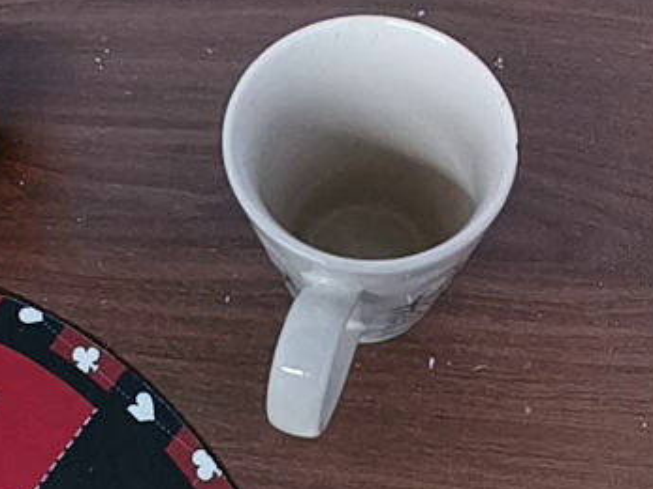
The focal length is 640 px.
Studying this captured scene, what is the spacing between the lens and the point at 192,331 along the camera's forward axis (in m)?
0.32

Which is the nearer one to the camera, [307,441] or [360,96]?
[360,96]

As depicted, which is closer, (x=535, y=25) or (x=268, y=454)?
(x=268, y=454)

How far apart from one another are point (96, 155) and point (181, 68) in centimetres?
7.3

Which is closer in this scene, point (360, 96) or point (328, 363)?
point (328, 363)

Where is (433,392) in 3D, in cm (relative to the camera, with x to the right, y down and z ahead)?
(5.2, 7.1, 30.1)

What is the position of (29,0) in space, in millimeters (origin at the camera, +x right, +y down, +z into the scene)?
(-211, -178, 404)

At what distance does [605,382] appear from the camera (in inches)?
11.77

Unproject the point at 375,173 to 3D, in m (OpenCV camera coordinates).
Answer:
(0.023, -0.033, 0.294)

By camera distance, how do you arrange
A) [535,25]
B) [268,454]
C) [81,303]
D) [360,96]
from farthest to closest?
[535,25], [81,303], [268,454], [360,96]

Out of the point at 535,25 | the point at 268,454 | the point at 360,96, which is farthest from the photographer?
the point at 535,25

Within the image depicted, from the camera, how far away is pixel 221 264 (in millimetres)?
327

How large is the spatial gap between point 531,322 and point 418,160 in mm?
106

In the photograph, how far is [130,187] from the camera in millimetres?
345

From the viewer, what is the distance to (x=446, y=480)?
285mm

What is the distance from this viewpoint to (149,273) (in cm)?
32.7

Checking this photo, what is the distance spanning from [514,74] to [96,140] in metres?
0.25

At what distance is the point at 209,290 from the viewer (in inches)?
12.70

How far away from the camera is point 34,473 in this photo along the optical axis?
11.34 inches

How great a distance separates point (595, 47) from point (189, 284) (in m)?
0.29

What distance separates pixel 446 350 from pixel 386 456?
5.9 cm

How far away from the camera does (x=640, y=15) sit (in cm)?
38.3

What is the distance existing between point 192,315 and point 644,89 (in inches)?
11.90
